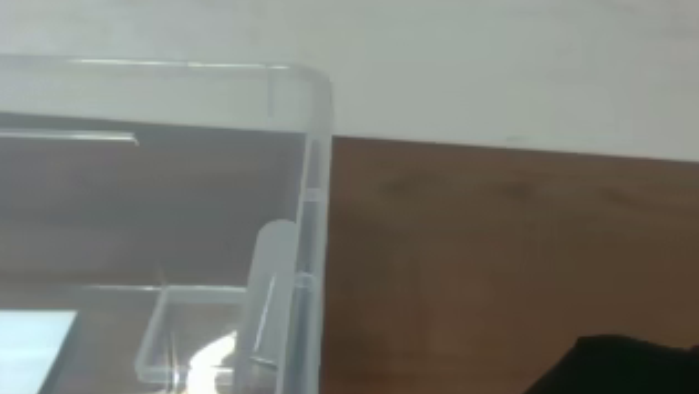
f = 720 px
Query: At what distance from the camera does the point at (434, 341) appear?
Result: Close to 397 mm.
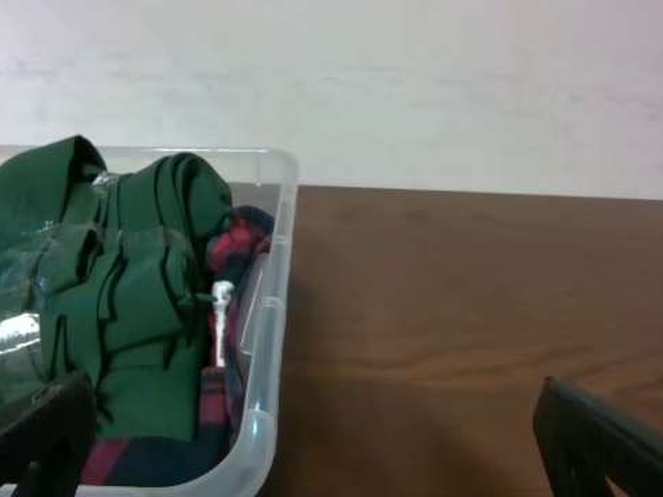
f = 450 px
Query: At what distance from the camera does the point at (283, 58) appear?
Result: Close to 529 mm.
